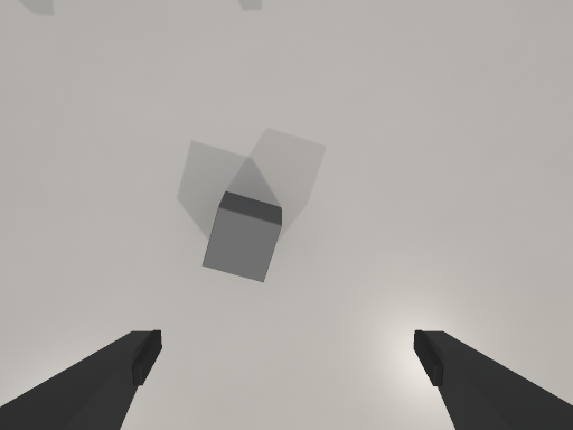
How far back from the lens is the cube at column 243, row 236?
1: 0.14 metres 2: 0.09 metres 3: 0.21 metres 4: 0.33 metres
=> 3
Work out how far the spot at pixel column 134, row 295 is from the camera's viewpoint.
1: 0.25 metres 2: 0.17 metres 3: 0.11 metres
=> 1
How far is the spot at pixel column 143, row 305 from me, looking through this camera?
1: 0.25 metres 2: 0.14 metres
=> 1
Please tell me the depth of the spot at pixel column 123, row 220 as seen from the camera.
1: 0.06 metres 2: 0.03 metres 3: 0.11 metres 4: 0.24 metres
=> 4
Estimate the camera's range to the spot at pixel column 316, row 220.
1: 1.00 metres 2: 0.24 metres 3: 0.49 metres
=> 2
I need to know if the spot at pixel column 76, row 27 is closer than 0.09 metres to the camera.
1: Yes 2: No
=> 2
